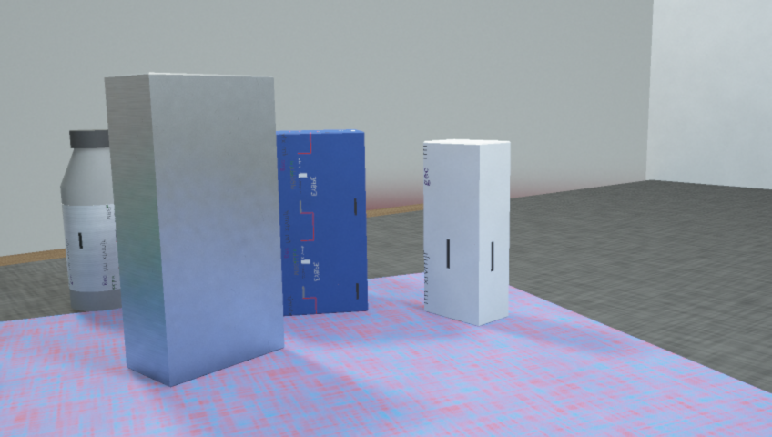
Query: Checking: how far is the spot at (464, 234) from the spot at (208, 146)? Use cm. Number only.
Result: 18.2
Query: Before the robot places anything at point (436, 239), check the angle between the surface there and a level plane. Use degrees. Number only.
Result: 90
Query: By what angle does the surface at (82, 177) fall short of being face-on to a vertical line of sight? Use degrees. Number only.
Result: 67
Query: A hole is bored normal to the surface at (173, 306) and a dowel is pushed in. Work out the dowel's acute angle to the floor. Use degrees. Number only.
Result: 0
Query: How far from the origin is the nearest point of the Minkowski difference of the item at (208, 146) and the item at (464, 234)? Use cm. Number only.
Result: 11.8
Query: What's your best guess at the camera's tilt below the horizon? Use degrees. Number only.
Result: 9
